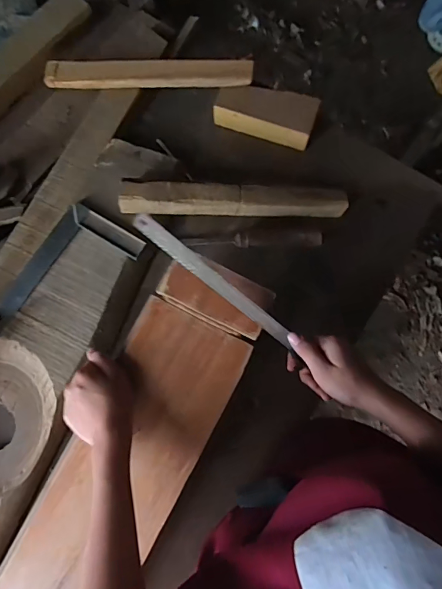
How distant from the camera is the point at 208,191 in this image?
1.750 feet

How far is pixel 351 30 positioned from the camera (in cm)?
173.6

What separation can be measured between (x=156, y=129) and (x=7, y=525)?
22.08 inches

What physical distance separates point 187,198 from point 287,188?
0.446 ft

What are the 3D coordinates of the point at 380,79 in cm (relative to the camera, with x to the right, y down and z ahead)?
(59.9, -80.8, 150.6)

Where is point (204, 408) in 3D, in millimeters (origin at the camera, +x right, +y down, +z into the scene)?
(-18, 124, 436)

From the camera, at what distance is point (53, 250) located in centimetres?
54.0

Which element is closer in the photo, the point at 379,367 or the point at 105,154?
the point at 105,154

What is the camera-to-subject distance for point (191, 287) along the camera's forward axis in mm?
457

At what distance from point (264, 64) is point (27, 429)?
1.620m

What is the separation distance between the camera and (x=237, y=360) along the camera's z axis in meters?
0.443

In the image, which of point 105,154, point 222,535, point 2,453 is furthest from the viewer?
point 105,154

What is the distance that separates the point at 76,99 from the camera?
0.618m

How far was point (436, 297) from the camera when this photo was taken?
1.334 m

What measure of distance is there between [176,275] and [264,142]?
11.96 inches

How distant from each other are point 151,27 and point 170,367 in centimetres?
54.9

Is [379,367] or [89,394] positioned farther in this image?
[379,367]

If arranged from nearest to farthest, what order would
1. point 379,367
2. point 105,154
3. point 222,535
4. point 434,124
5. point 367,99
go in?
1. point 222,535
2. point 105,154
3. point 434,124
4. point 379,367
5. point 367,99

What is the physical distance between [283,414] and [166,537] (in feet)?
0.648

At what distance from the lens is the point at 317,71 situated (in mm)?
1618

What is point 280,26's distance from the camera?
165.1cm

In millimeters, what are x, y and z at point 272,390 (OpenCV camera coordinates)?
(65, 122, 511)

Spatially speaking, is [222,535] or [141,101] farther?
[141,101]
